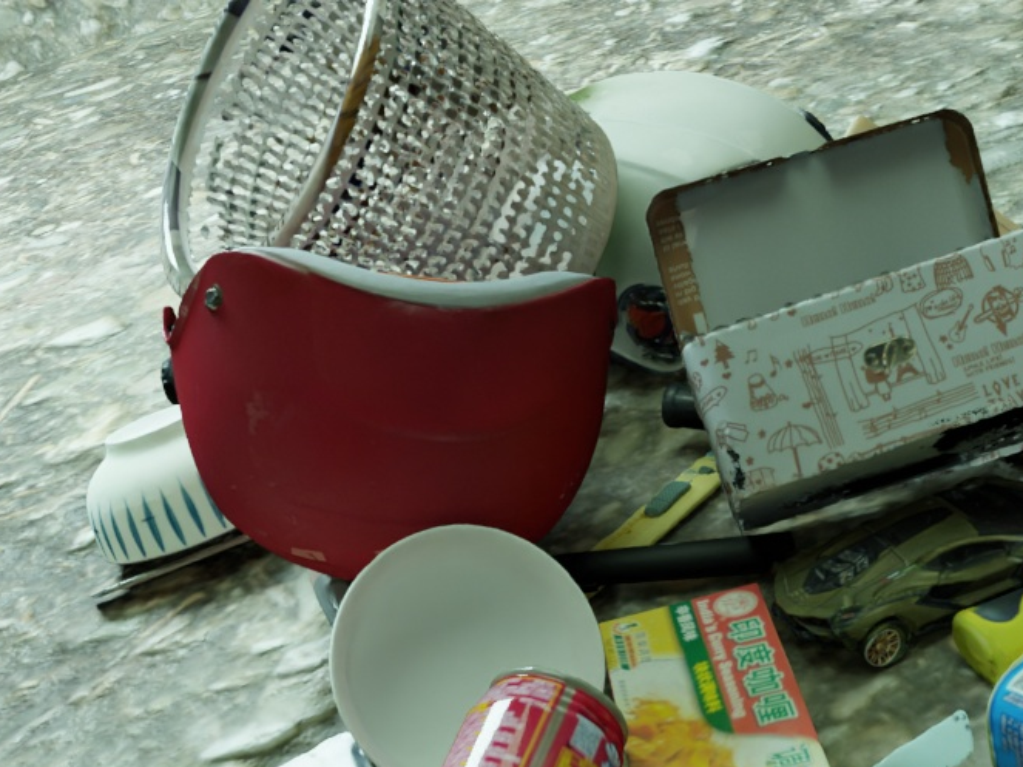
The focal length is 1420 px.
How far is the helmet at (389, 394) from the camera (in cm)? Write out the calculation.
Opposite edges: (174, 400), (605, 400)
Real size across the view ~ 21.0 cm
Size in pixels = 605 - 174 = 431 px
Depth = focal length * real size / size in pixels = 1420 * 21.0 / 431 = 69.2 cm
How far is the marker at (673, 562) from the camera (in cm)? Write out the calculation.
Opposite edges: (568, 572), (795, 551)
Real size across the view ~ 11.2 cm
Size in pixels = sqrt((795 - 568)**2 + (572 - 551)**2) = 228 px
Depth = focal length * real size / size in pixels = 1420 * 11.2 / 228 = 69.8 cm
